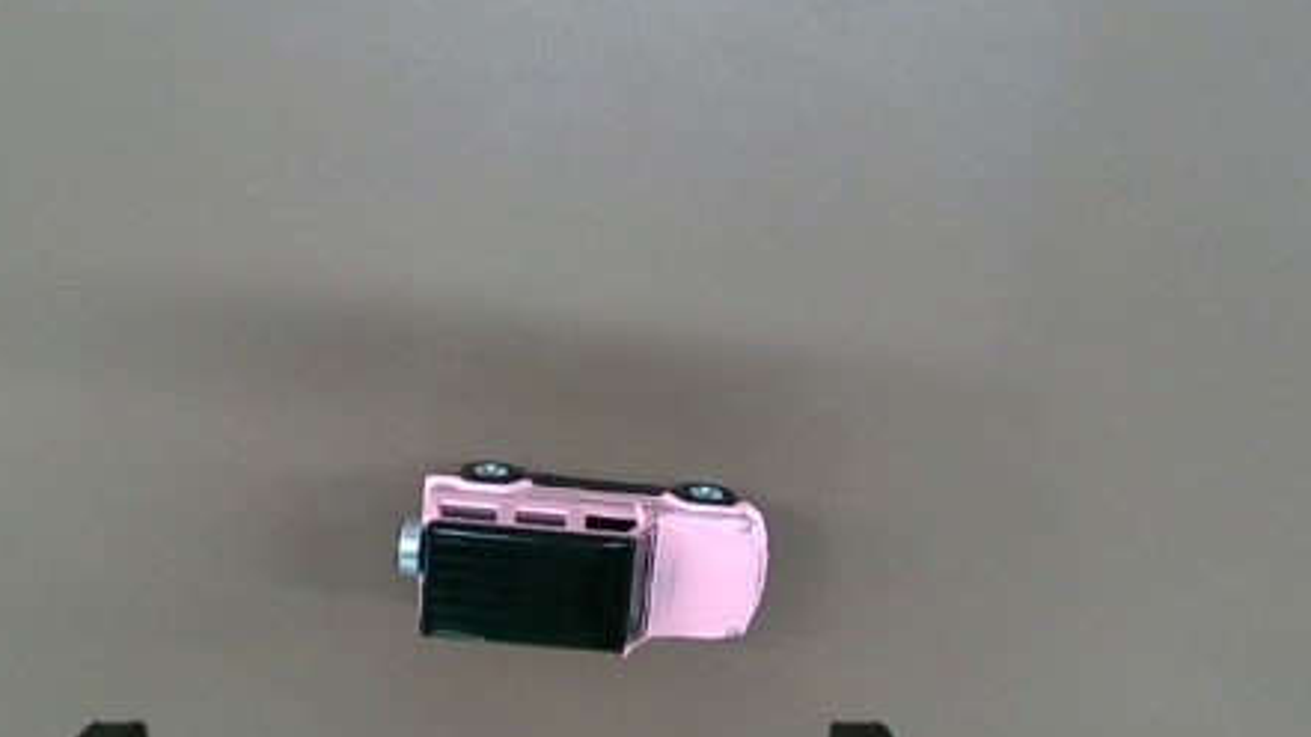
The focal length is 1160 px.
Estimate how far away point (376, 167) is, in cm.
41.4
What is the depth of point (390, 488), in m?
0.44
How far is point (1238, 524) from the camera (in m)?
0.43
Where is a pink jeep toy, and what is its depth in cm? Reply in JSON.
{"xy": [527, 557], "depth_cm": 39.0}
